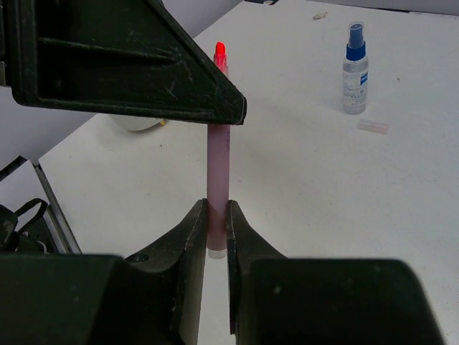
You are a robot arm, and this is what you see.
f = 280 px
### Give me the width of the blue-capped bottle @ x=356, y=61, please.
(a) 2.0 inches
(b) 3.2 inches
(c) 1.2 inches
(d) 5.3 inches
(c) 1.2 inches

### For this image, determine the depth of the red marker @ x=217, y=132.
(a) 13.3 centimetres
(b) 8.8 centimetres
(a) 13.3 centimetres

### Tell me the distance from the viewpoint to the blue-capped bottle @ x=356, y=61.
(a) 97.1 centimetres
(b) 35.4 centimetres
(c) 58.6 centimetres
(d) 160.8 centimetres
(b) 35.4 centimetres

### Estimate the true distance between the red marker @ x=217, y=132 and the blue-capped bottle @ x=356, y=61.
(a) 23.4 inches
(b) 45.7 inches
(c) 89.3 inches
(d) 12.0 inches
(d) 12.0 inches

